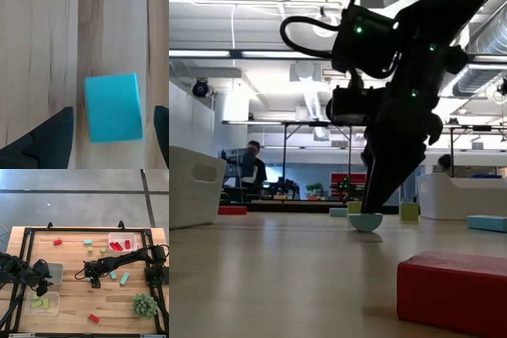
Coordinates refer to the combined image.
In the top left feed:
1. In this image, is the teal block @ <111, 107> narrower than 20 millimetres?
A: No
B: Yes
A
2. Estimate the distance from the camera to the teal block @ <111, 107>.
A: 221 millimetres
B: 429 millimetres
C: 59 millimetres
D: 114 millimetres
D
